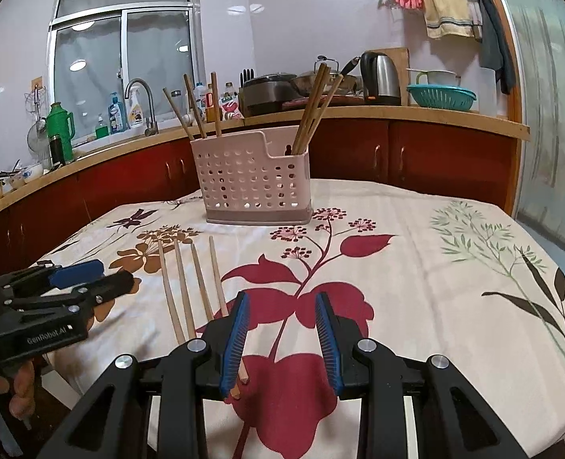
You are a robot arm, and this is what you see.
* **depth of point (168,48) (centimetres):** 131.1
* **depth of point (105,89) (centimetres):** 111.5
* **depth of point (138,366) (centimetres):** 6.4
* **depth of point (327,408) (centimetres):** 12.4
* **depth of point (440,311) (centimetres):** 18.2
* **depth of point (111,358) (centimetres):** 16.2
